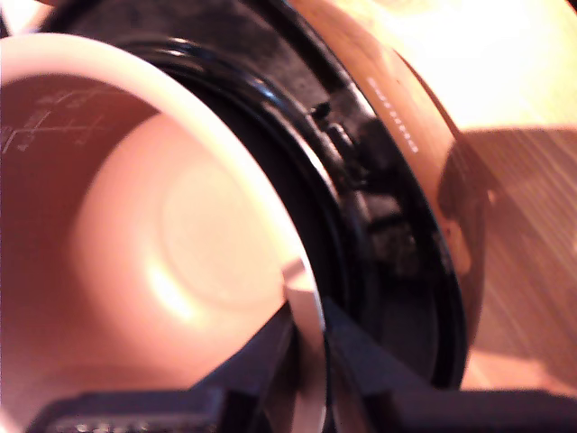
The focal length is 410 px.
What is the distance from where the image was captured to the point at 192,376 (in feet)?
0.594

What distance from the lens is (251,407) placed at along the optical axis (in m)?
0.072

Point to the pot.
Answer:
[180,234]

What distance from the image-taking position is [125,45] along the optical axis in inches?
5.86

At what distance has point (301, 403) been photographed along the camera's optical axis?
0.367 ft

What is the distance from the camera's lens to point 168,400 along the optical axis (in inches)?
2.28

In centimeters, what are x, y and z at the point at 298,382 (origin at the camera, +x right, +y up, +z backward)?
(0.2, -4.6, -11.2)

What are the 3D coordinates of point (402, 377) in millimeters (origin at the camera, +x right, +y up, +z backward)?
(22, -33, -82)

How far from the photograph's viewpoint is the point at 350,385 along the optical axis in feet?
0.273

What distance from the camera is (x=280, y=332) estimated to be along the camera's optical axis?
10.5 centimetres

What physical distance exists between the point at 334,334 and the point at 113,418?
6.0cm

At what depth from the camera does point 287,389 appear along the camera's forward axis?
0.337 feet
